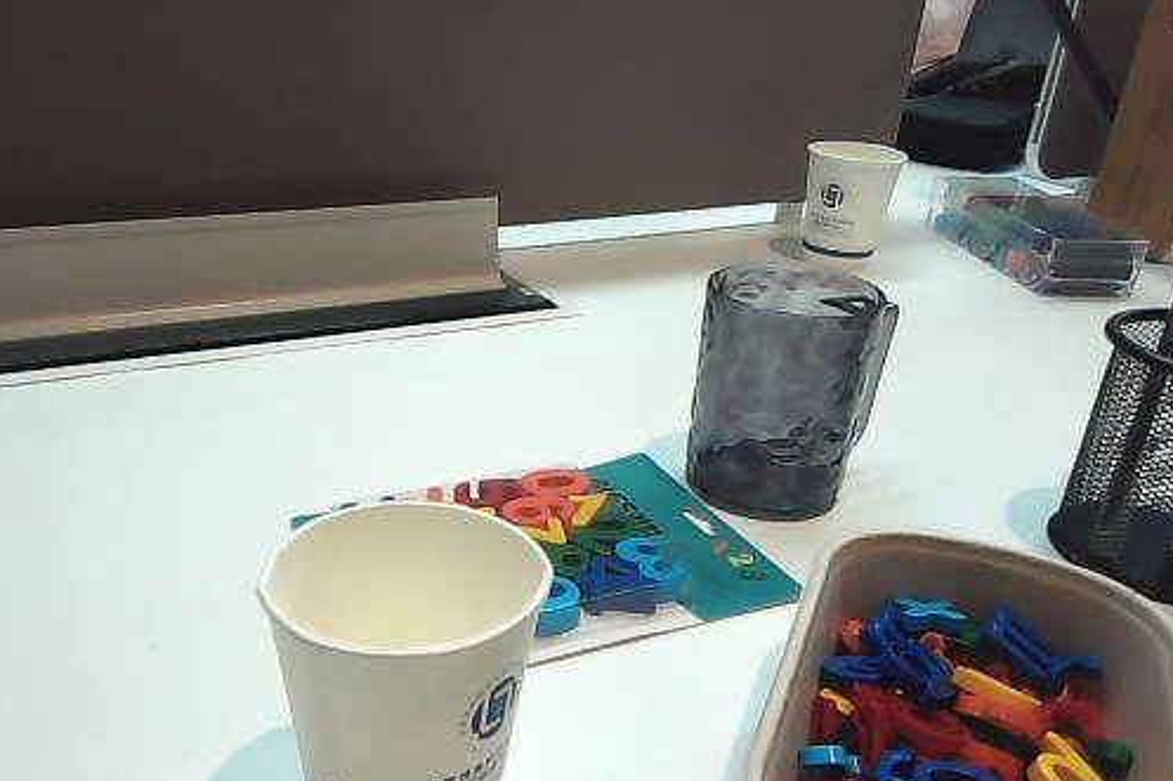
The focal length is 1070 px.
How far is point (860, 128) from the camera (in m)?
0.946
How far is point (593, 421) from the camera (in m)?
0.570
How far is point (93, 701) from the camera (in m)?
0.356
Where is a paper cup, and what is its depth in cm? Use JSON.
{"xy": [402, 607], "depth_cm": 31.1}
